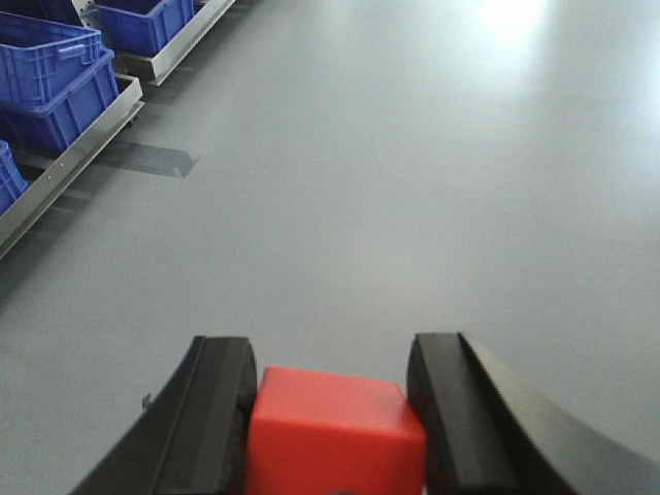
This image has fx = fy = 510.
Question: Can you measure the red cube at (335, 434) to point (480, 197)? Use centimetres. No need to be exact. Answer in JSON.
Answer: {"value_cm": 149}

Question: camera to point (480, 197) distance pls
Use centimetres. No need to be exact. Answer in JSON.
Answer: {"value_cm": 152}

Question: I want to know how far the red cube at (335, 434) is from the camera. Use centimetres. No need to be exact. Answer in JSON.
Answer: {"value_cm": 10}

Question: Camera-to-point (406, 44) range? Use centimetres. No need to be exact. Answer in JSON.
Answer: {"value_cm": 217}

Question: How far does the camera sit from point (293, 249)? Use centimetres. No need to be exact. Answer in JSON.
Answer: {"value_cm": 147}

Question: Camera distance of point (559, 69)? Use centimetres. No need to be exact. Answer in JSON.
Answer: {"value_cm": 191}

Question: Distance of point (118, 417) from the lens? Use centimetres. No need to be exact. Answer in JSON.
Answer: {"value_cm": 119}

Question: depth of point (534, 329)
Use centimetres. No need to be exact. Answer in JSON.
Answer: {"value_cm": 121}

